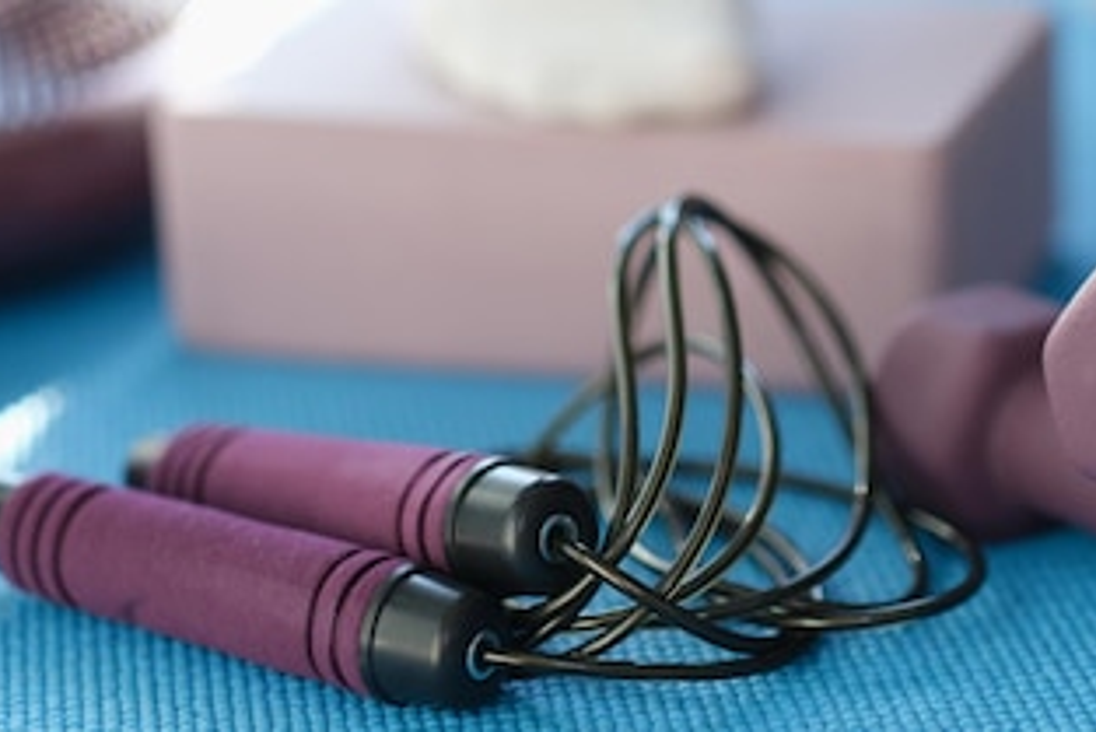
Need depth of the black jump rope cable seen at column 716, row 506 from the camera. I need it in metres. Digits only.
1.22
